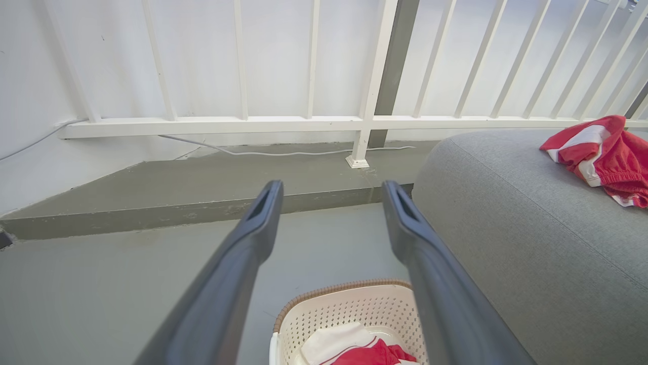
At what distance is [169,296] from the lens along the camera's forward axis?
21.03 inches

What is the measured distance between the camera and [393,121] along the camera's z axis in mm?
844

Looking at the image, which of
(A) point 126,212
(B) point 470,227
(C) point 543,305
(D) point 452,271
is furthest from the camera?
(A) point 126,212

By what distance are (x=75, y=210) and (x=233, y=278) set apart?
809 millimetres

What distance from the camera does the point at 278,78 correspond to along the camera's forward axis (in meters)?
0.906

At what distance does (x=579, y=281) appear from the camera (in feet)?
1.128

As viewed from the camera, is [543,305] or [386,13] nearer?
[543,305]

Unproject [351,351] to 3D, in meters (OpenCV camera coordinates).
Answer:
(0.054, 0.333, 0.459)

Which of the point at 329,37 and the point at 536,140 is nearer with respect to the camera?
the point at 536,140

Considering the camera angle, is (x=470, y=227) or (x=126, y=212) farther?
(x=126, y=212)

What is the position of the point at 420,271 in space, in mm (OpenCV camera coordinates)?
(29, 28, 72)

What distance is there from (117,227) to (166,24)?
596mm

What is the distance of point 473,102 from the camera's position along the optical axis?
113.1 centimetres

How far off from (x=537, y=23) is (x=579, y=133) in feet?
2.014

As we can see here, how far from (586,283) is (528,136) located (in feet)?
1.232

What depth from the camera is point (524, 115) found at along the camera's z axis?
40.12 inches

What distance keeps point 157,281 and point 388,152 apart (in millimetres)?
876

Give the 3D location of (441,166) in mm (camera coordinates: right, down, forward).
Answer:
(295, -23, 609)

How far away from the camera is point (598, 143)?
392mm

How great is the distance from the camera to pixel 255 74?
87.8 cm

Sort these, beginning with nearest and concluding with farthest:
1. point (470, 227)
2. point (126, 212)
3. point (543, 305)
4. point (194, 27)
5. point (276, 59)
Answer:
point (543, 305)
point (470, 227)
point (126, 212)
point (194, 27)
point (276, 59)

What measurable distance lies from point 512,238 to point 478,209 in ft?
0.269

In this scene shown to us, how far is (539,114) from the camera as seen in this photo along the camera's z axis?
43.62 inches
